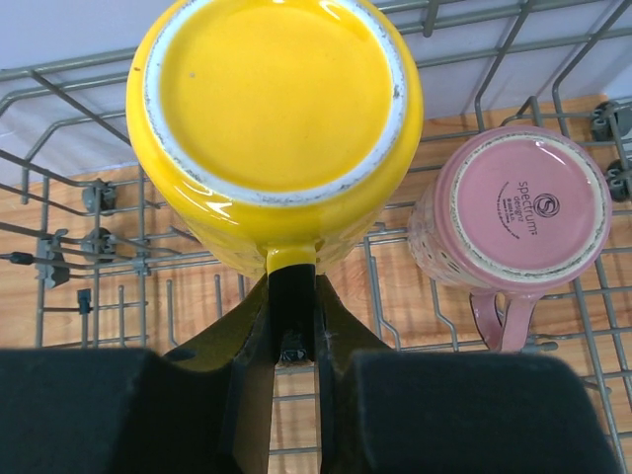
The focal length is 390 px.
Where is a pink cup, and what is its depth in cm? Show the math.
Position in the image: (512, 221)
Edges: (442, 170), (572, 278)
Apparent size = √((572 - 442)² + (278 - 170)²) = 169 px
Actual size ≈ 8.1 cm
Distance from the camera = focal length × actual size / apparent size = 390 × 8.1 / 169 = 18.7 cm
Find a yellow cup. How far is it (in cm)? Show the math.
Position in the image: (275, 111)
Edges: (131, 138), (419, 138)
Apparent size = 419 - 131 = 288 px
Actual size ≈ 7.5 cm
Distance from the camera = focal length × actual size / apparent size = 390 × 7.5 / 288 = 10.2 cm
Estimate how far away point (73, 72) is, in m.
0.246
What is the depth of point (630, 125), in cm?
31.1
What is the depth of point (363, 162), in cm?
9.6
